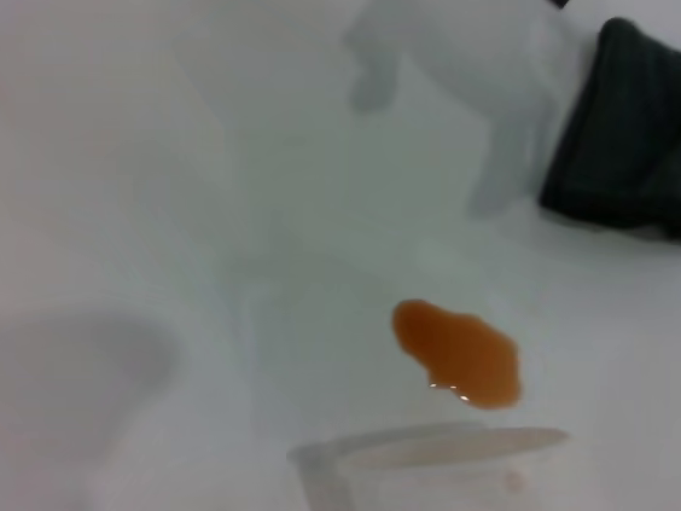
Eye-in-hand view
(1) the depth at the stain at (458, 353)?
Options: 109 centimetres | 44 centimetres | 28 centimetres | 70 centimetres
Solution: 28 centimetres
(2) The rag at (645, 144): more than 65 centimetres from the lens or not?
Options: No | Yes
Solution: No
(3) Depth reading at the spot at pixel (58, 321)?
Options: 17 centimetres | 12 centimetres | 36 centimetres | 25 centimetres
Solution: 25 centimetres
(4) Range to the spot at pixel (594, 74)?
Options: 109 centimetres | 203 centimetres | 32 centimetres | 59 centimetres
Solution: 32 centimetres
(5) The spot at pixel (585, 201) or the spot at pixel (347, 468): which one is nearer the camera?
Options: the spot at pixel (585, 201) | the spot at pixel (347, 468)
Solution: the spot at pixel (347, 468)
(6) Distance, the stain at (458, 353) to the rag at (645, 144)?
Options: 7 centimetres | 12 centimetres
Solution: 12 centimetres
